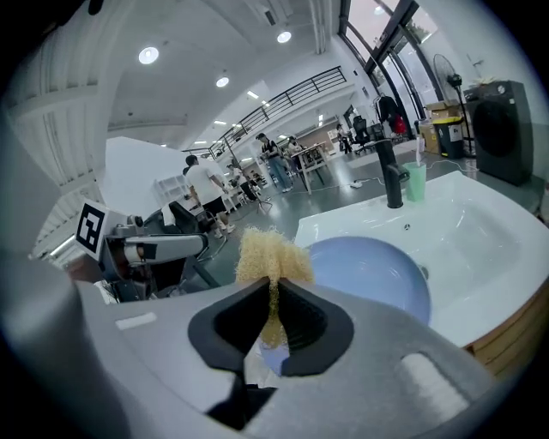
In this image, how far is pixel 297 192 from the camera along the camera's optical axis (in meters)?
2.594

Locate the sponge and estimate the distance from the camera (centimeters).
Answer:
(270, 256), 10.8 centimeters

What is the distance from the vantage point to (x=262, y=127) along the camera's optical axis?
4.713 metres

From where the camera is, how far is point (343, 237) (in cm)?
23.6

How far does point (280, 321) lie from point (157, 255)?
151mm

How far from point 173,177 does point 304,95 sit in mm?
5291

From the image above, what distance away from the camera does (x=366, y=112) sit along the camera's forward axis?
120.03 inches

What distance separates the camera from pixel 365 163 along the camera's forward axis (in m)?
2.163

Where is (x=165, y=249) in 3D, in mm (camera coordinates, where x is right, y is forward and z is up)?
(-129, 123, -40)

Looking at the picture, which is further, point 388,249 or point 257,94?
point 257,94

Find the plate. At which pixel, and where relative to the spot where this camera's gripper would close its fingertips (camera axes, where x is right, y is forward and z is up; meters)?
(373, 275), offset (0.159, 0.055, -0.040)

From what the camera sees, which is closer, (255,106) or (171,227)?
(171,227)

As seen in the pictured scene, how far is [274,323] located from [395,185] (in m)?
0.374

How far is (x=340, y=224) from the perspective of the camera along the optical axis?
34.3 centimetres

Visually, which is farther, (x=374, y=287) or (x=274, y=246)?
(x=374, y=287)

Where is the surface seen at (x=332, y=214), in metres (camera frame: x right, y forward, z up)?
(0.182, 0.393, 0.001)

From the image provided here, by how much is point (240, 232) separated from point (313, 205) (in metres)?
1.281

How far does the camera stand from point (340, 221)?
1.151ft

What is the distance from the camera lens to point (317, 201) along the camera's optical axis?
1821mm
